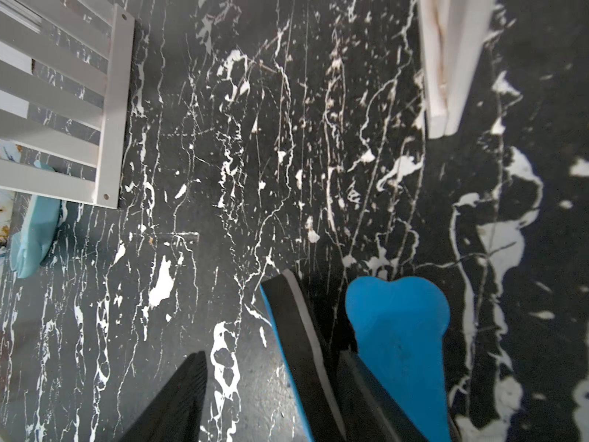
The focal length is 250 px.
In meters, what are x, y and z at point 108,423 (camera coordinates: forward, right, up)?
(0.208, -0.170, -0.172)

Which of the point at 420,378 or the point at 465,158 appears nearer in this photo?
the point at 420,378

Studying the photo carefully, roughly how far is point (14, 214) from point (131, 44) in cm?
39.8

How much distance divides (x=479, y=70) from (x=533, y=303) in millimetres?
94

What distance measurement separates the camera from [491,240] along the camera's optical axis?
4.31 inches

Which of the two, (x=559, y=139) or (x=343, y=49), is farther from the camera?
(x=343, y=49)

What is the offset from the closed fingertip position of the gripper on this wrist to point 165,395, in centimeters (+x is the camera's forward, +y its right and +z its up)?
(-2.9, -2.8, 0.6)

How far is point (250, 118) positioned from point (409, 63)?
0.10 m

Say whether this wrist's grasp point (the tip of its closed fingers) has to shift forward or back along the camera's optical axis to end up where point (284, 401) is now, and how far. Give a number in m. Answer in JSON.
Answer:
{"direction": "forward", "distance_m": 0.044}

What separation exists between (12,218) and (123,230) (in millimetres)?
393

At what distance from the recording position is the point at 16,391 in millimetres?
313

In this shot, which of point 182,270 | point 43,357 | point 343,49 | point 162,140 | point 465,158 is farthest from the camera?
point 43,357

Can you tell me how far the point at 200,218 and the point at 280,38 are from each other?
133mm

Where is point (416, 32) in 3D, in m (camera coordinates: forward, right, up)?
(0.133, 0.061, 0.089)

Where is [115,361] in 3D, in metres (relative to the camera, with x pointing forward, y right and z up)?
(0.215, -0.168, -0.123)

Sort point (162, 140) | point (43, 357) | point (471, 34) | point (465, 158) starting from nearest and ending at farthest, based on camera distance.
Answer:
1. point (471, 34)
2. point (465, 158)
3. point (162, 140)
4. point (43, 357)

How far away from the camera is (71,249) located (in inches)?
11.22

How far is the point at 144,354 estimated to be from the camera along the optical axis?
0.20 metres

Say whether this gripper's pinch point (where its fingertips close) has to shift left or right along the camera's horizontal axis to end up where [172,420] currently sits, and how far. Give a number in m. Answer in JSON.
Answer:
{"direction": "left", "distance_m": 0.023}

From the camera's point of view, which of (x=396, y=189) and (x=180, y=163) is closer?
(x=396, y=189)

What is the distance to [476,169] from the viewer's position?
115mm

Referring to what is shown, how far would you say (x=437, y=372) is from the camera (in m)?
0.10

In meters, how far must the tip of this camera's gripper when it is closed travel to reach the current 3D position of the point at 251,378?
0.07

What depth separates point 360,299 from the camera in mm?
110

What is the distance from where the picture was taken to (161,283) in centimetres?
19.9

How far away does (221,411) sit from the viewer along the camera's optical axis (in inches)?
6.15

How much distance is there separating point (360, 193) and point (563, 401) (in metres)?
0.10
